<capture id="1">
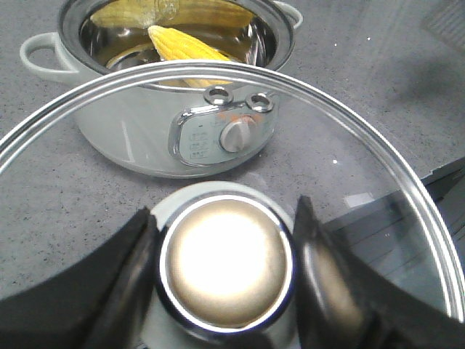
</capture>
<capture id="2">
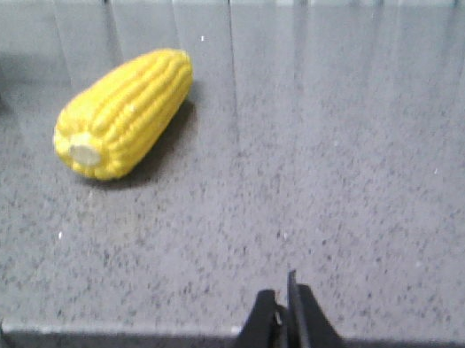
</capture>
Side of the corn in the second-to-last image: left.
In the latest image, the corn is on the left.
